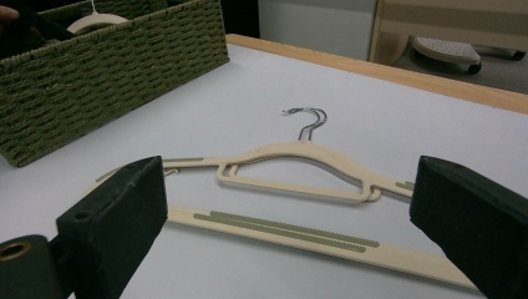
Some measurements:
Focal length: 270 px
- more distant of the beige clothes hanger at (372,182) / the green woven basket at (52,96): the green woven basket
